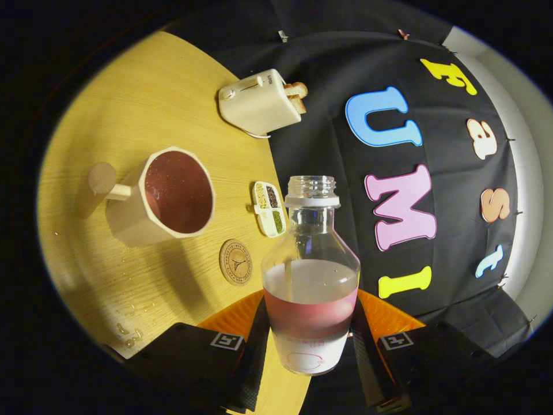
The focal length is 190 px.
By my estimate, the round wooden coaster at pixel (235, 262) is 325mm from the camera.
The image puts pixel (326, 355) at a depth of 92mm.
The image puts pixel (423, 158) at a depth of 583mm.
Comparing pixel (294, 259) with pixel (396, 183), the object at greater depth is pixel (396, 183).
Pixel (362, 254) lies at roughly 723mm from the camera.
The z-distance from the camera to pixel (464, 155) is 501mm.
